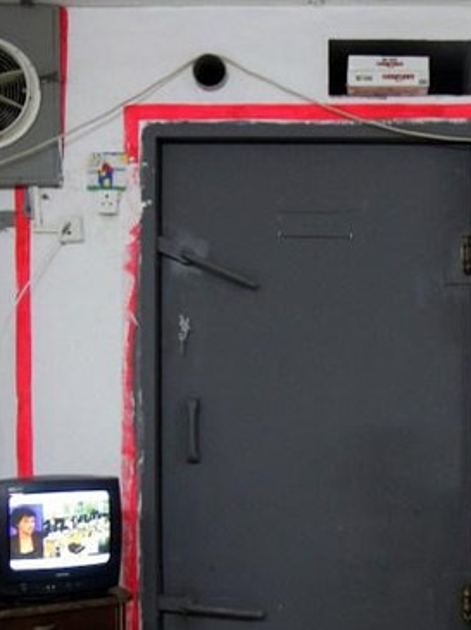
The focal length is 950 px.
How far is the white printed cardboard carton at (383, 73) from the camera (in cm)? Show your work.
Edges: (346, 75), (430, 77)
Physical size ≈ 26.1 cm
Apparent size = √((430 − 346)² + (77 − 75)²) = 84 px
Depth = focal length × physical size / apparent size = 950 × 26.1 / 84 = 295.2 cm
